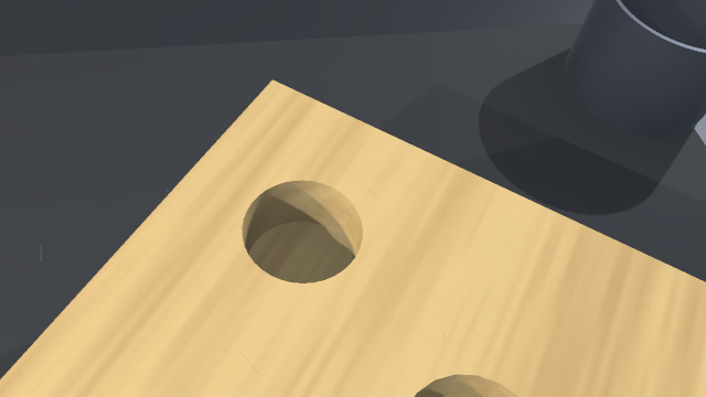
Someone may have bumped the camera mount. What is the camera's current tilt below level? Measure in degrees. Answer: 55 degrees
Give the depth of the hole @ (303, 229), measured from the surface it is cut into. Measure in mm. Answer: 21 mm
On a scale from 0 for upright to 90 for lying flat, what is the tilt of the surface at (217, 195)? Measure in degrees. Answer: 90 degrees
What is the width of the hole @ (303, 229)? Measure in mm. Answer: 31 mm
